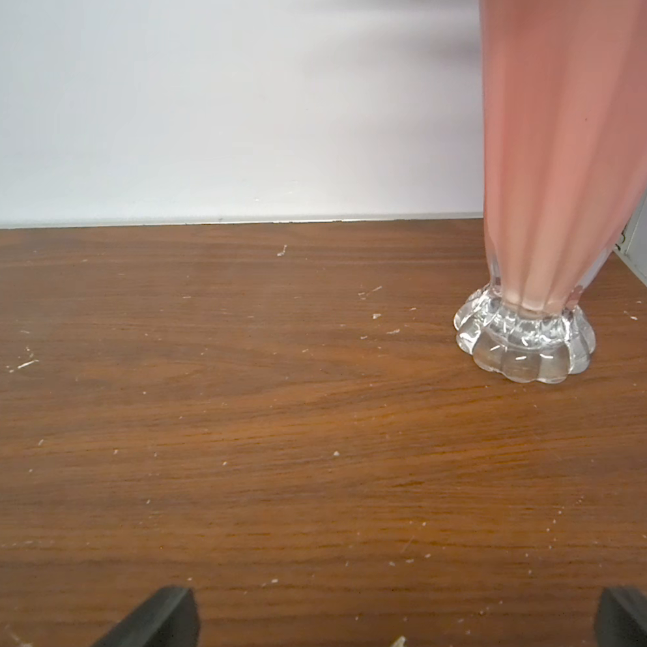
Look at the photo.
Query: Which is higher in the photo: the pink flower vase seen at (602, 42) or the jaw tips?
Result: the pink flower vase seen at (602, 42)
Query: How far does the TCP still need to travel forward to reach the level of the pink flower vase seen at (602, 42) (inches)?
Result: about 5.3 in
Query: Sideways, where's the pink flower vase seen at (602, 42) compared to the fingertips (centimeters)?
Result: right 8.2 cm
